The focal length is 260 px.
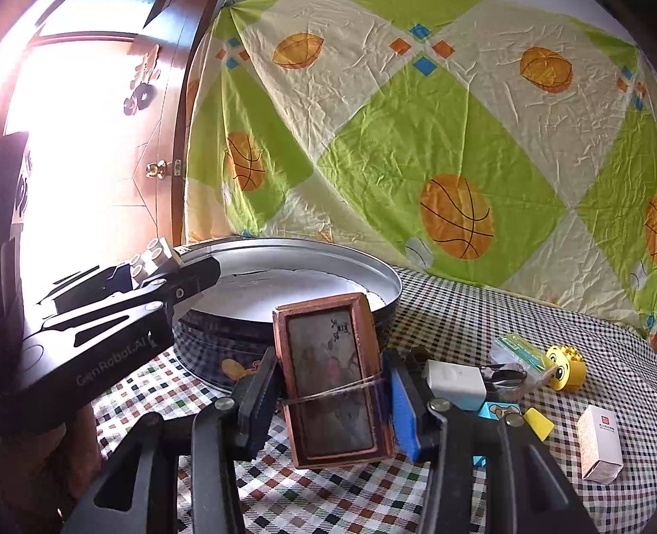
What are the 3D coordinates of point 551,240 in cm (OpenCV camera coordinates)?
(43.3, -6.2, 36.8)

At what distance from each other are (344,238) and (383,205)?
120 mm

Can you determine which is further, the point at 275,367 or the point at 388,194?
the point at 388,194

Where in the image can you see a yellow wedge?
(538,423)

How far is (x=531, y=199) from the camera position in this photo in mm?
369

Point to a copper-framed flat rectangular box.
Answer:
(331, 376)

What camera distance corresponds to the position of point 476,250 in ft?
1.48

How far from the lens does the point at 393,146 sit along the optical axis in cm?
46.1

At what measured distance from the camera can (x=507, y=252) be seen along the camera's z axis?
42.2 cm

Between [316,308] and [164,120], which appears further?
[164,120]

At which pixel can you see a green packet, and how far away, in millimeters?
[520, 348], 221 millimeters

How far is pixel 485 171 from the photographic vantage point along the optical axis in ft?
1.31

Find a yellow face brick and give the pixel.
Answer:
[567, 368]

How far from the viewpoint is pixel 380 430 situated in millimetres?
85

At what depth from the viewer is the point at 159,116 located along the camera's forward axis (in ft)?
2.21

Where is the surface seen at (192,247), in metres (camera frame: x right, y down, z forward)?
(-0.318, -0.051, 0.550)

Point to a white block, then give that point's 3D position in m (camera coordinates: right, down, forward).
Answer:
(455, 382), at (0.093, 0.083, 0.160)

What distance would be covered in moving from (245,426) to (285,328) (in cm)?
4.7

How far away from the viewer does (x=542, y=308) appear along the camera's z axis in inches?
15.29

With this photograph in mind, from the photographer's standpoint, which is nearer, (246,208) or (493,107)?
(493,107)

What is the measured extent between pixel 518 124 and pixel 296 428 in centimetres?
55.9

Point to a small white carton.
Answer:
(599, 444)

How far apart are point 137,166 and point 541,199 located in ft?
4.16
